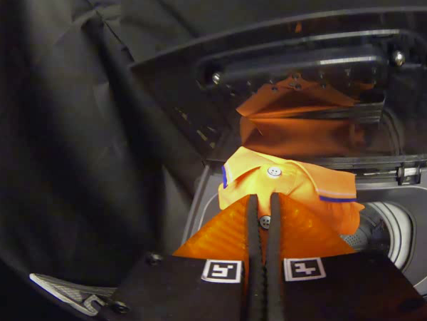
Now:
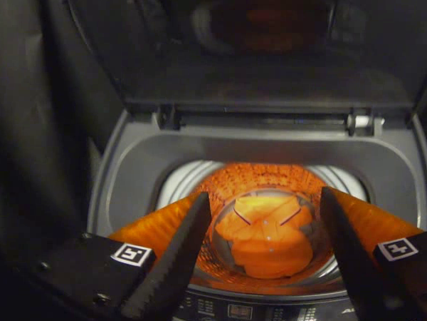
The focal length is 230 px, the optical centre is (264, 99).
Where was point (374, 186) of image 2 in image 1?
[418, 220]
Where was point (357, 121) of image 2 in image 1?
[406, 172]
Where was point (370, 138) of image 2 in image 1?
[416, 185]
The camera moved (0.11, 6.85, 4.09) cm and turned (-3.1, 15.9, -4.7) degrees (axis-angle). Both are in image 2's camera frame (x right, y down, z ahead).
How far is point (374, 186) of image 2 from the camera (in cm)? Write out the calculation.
Match in image 1: (418, 220)
Lens distortion: too large to triangulate
Estimated depth ≈ 24.5 cm
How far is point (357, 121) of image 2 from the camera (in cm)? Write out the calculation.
Match in image 1: (406, 172)
Lens distortion: too large to triangulate
Estimated depth ≈ 23.2 cm
